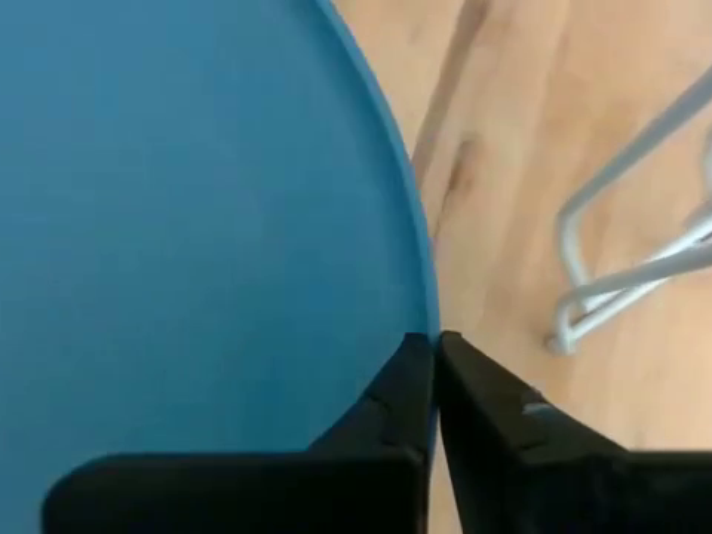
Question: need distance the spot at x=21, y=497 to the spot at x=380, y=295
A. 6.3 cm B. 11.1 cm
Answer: B

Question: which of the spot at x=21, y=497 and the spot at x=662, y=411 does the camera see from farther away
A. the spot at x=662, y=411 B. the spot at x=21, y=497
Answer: A

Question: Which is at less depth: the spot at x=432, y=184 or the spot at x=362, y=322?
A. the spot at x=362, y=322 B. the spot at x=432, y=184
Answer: A

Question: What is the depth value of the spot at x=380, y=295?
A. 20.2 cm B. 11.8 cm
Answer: B

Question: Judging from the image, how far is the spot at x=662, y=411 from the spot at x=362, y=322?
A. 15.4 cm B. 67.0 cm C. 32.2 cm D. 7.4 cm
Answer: A

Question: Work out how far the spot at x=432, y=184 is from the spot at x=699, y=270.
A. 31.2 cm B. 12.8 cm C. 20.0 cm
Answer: B

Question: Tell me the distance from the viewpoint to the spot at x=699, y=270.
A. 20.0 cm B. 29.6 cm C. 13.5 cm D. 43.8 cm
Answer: A

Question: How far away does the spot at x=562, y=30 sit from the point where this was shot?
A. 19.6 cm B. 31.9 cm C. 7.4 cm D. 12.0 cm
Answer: A

